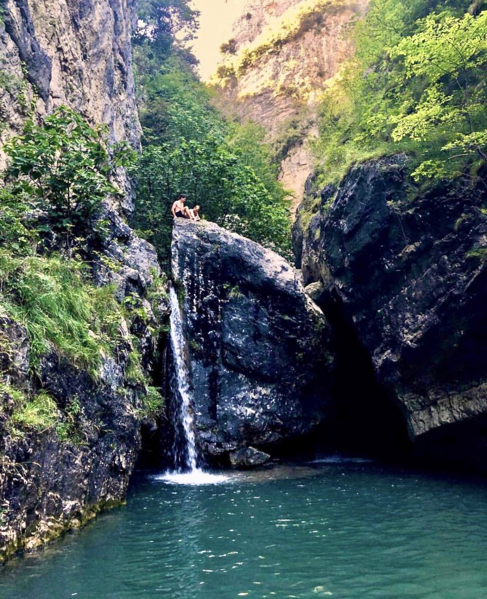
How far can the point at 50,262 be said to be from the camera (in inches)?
406

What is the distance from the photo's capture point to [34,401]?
7.93 m

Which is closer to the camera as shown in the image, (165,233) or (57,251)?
(57,251)

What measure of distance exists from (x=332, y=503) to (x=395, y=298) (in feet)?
21.9

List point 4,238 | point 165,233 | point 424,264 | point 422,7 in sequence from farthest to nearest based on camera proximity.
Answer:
point 165,233 > point 422,7 > point 424,264 > point 4,238

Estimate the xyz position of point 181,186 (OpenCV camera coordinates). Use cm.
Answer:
(-251, -460, 2145)

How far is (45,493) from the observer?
25.4 ft

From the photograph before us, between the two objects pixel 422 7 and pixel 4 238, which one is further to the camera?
pixel 422 7

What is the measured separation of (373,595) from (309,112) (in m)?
37.7

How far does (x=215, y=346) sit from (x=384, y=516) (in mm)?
7603

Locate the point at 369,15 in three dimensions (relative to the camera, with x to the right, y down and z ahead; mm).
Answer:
(5155, -11613, 21594)

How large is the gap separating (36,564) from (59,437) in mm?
2005

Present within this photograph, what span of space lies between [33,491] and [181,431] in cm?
748

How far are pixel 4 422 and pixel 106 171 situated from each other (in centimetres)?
761

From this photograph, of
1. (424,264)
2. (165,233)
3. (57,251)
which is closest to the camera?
(57,251)

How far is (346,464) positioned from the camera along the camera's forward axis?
15195mm

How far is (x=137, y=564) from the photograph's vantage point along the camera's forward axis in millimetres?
6660

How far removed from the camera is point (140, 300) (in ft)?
43.5

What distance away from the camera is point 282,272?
16516mm

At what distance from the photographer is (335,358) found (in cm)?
1662

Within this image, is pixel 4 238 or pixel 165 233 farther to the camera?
pixel 165 233

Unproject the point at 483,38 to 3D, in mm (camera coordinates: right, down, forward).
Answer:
(5589, -6094, 12320)

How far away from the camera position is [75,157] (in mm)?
12156
